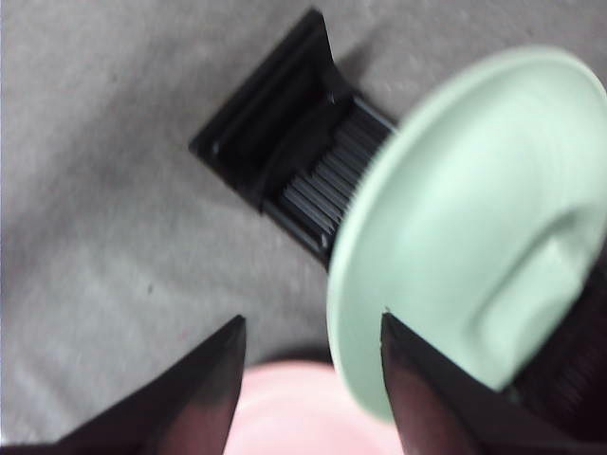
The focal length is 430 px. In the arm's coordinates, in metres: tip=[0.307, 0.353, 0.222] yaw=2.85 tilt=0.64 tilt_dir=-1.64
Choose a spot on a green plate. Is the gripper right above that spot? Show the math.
Green plate: at (470, 236)
Where the gripper would land: (334, 331)
Gap right in the picture ≈ 0.070 m
Gap up in the picture ≈ 0.053 m
Picture right, in the arm's axes = (cos(yaw), sin(yaw)) = (cos(2.85), sin(2.85)) = (-0.958, 0.287)
Picture up, in the arm's axes = (-sin(yaw), cos(yaw)) = (-0.287, -0.958)
Move = gap right × picture right + gap up × picture up = 0.070 × (-0.958, 0.287) + 0.053 × (-0.287, -0.958) = (-0.082, -0.031) m
Goal = tip + move = (0.307, 0.353) + (-0.082, -0.031) = (0.225, 0.322) m
Distance to move = √((-0.082)² + (-0.031)²) = 0.088 m
Lined up (within 0.02 m)? 0.088 ≥ 0.02, so no
